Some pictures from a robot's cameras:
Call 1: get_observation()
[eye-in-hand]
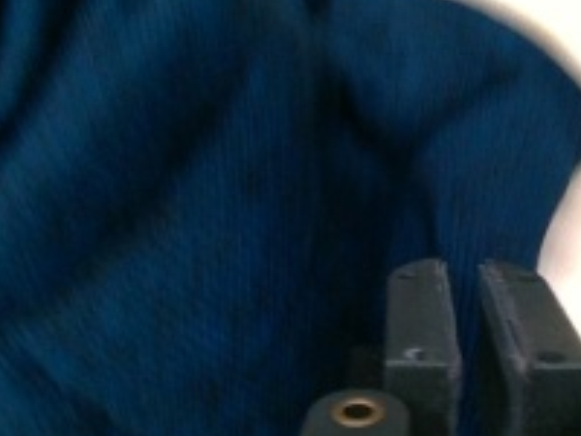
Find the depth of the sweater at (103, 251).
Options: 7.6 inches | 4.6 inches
4.6 inches

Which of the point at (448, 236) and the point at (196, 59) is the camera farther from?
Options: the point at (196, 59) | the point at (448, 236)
the point at (448, 236)

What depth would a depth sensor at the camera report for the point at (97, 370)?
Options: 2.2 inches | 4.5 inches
4.5 inches

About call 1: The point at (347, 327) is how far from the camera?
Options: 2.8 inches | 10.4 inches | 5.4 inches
5.4 inches

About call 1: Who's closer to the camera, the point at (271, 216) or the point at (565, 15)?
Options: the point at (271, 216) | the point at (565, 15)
the point at (271, 216)

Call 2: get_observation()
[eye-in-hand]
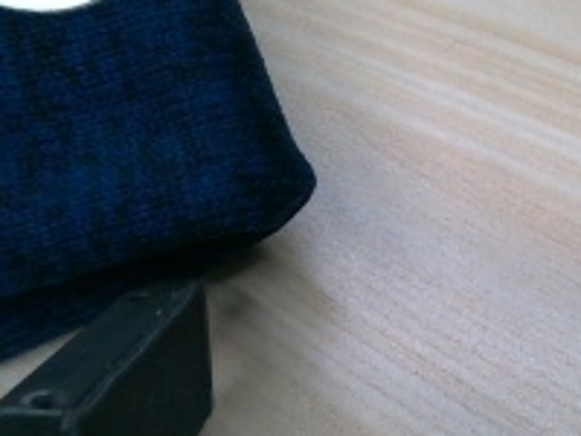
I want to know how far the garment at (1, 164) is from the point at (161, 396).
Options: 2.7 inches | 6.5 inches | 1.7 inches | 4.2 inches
2.7 inches

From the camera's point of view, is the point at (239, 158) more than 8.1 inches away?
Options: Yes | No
No

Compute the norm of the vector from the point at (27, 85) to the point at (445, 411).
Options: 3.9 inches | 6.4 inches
3.9 inches

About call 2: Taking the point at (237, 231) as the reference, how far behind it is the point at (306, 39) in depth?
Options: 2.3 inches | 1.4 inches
1.4 inches

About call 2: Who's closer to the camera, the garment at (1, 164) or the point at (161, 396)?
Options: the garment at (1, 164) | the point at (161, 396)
the point at (161, 396)

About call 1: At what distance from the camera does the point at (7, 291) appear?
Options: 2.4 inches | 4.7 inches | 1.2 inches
4.7 inches

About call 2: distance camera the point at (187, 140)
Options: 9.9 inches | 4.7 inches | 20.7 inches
4.7 inches

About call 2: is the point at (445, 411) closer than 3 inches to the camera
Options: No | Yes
No

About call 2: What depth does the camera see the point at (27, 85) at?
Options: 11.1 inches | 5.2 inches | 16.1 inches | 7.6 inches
5.2 inches

